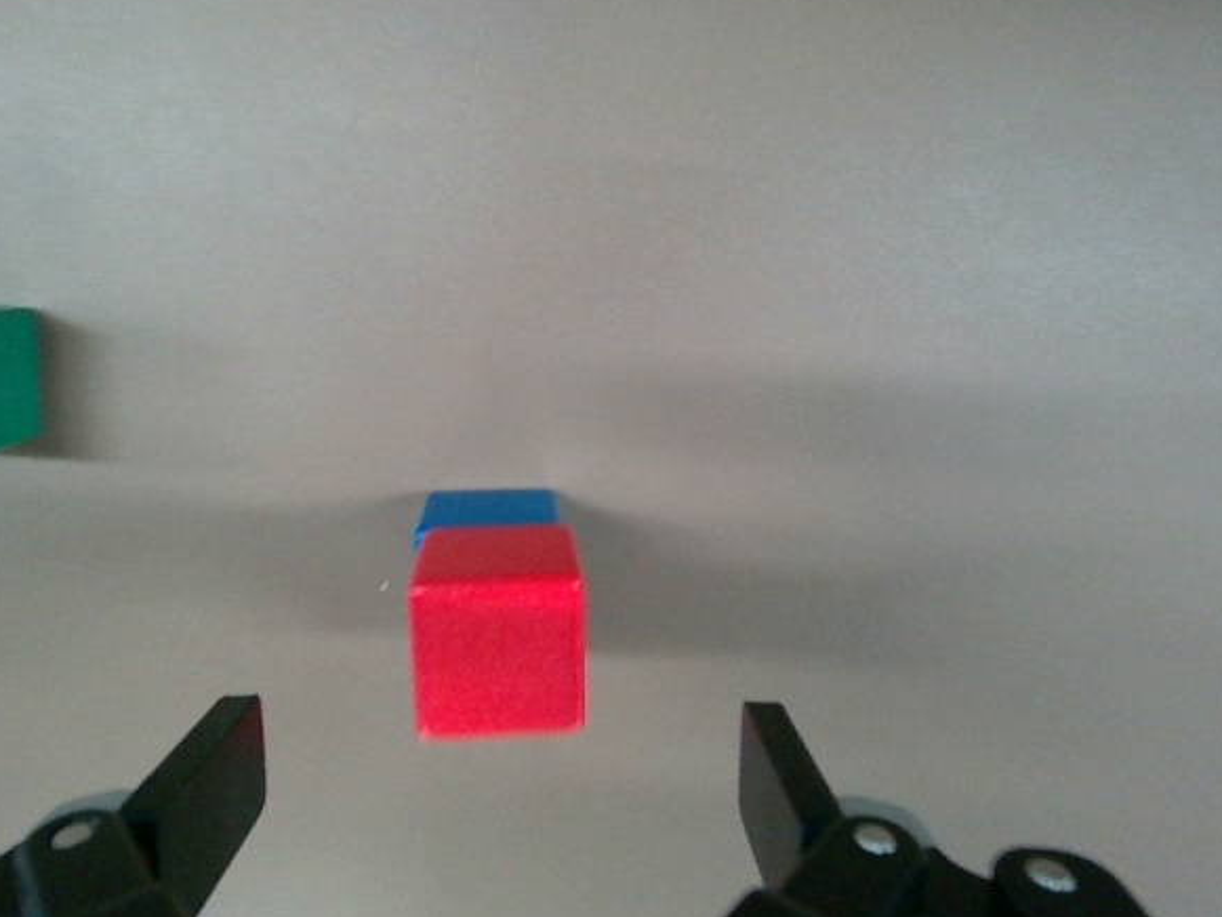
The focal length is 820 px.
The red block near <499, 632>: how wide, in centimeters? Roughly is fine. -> Roughly 5 cm
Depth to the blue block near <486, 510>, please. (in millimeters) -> Roughly 297 mm
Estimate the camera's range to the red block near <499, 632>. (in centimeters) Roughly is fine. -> Roughly 23 cm
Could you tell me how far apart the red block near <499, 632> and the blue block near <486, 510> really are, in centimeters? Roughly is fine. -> Roughly 7 cm
